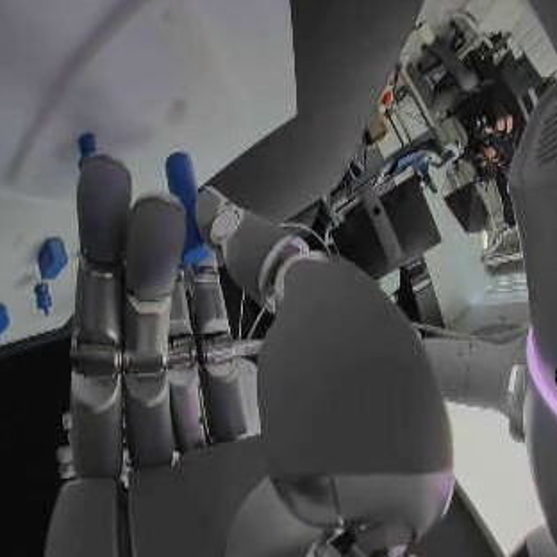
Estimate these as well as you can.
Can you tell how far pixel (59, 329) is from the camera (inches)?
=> 11.1
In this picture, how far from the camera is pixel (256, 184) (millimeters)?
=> 316
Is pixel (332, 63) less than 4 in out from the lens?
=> no
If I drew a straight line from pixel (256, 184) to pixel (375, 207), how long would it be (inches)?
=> 37.5
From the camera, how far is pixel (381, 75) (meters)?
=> 0.222
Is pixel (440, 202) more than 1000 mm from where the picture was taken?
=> yes
